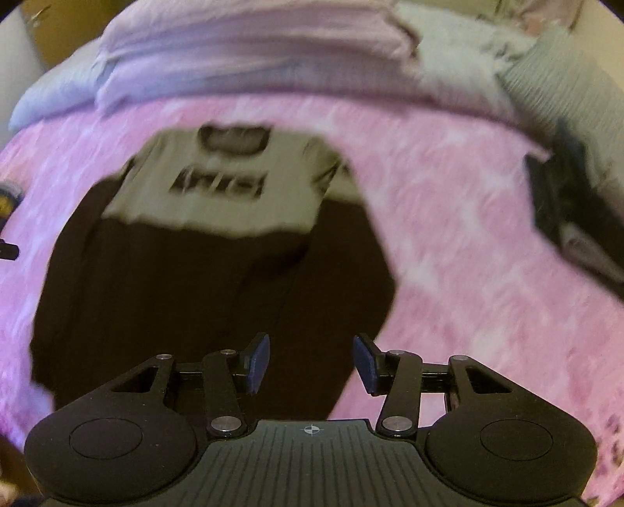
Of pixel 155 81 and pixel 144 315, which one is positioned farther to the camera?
pixel 155 81

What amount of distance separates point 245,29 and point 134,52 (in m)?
0.290

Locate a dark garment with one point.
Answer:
[577,218]

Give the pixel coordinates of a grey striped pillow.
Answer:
[557,78]

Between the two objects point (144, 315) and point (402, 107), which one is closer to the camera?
point (144, 315)

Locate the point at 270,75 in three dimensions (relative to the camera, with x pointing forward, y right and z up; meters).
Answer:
(0.491, -0.079, 0.400)

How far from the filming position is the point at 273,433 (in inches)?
2.16

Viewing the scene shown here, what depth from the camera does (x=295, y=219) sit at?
447 millimetres

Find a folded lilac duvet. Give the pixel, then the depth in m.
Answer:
[254, 51], 0.444 m

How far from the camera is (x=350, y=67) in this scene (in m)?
0.445

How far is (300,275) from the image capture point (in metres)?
0.418

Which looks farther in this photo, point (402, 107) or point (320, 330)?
point (402, 107)

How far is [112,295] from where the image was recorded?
387 millimetres

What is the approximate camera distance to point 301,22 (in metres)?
0.408

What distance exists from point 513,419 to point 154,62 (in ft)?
2.549

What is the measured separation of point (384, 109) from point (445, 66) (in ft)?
0.684

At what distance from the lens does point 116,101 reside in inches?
21.58

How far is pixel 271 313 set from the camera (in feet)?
1.288

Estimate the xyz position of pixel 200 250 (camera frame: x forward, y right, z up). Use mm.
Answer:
(433, -172, 31)

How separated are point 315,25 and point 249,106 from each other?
229 millimetres
